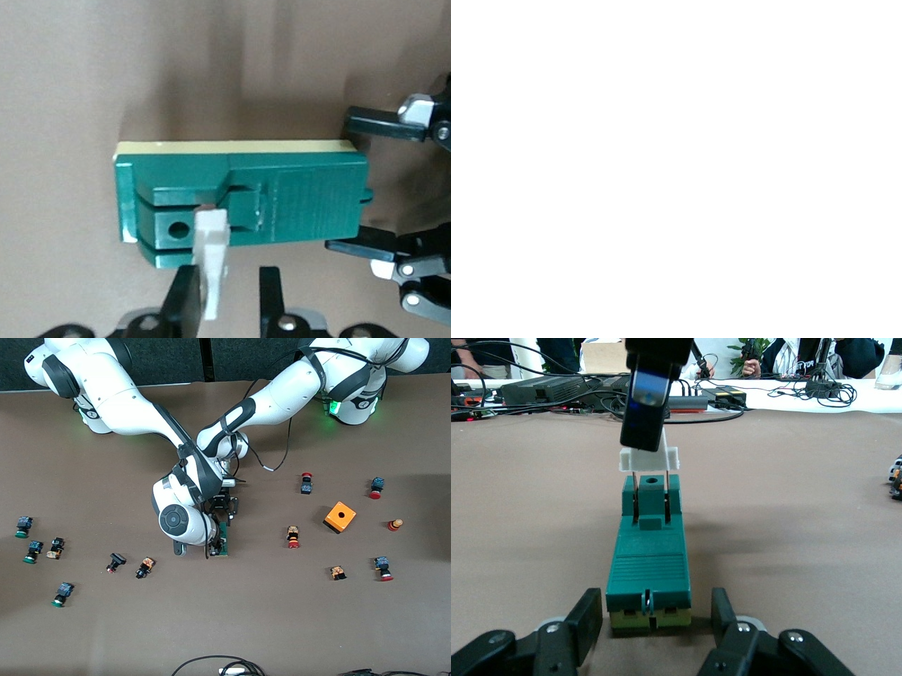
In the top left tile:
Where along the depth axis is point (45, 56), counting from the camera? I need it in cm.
It's 19.7cm away.

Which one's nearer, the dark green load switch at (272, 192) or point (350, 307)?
That's the dark green load switch at (272, 192).

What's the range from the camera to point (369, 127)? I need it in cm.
20.5cm from the camera.

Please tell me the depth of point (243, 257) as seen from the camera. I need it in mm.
Around 254mm.

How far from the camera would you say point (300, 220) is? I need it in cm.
The depth is 21.2cm.

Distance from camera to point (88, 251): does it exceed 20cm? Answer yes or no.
yes

